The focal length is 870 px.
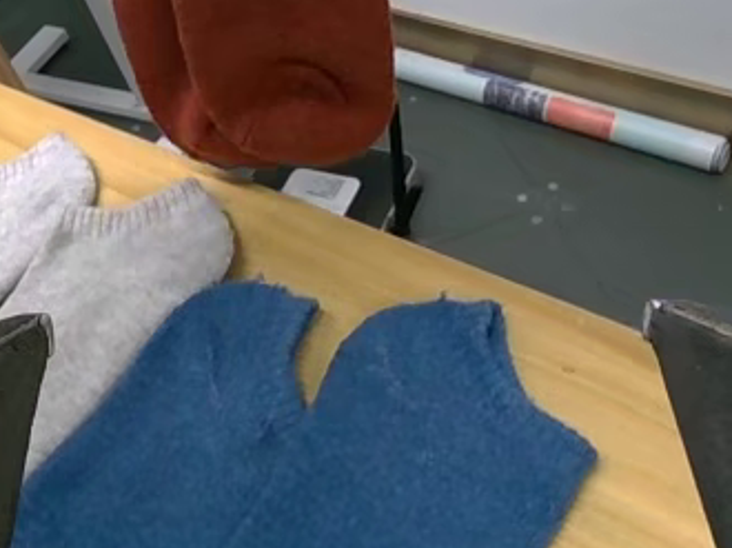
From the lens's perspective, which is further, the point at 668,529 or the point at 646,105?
the point at 646,105

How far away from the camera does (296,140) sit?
33.9 cm

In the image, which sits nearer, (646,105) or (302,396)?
(302,396)

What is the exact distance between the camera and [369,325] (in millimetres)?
329

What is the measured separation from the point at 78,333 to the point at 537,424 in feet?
0.607

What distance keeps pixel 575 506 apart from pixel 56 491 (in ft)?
0.586

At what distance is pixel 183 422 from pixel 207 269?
69mm

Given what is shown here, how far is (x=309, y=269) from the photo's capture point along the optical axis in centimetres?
35.8

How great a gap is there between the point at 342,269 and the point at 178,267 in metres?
0.070

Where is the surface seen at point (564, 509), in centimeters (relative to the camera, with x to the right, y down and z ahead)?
(6.1, 7.3, 27.8)

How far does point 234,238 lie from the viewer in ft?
1.213

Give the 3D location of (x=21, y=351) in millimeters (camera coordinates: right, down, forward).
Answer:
(-38, 9, 92)

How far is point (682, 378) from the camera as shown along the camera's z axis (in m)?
0.101

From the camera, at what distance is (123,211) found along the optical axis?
384mm

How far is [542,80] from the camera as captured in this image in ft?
4.172

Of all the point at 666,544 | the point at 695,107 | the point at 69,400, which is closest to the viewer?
the point at 666,544

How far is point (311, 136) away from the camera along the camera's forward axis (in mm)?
340

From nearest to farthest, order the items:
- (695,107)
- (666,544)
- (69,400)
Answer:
(666,544) < (69,400) < (695,107)

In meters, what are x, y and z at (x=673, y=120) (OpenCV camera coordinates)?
(0.408, -0.206, 1.196)

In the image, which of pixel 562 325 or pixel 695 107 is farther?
pixel 695 107

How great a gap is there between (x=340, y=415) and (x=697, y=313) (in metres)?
0.220

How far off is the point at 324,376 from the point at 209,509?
62mm

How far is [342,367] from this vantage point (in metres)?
0.317
